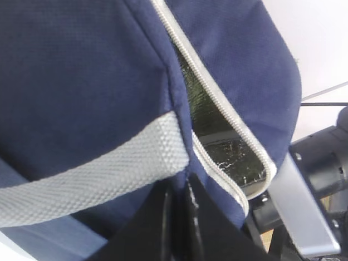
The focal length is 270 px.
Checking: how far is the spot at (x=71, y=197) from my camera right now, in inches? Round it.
~4 in

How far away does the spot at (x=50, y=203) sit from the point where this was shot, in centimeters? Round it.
~11 cm

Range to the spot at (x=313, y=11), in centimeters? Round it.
~73 cm

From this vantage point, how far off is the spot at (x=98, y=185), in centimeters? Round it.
~11 cm

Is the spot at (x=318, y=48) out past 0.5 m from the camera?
yes

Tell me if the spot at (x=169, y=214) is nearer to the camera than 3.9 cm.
no

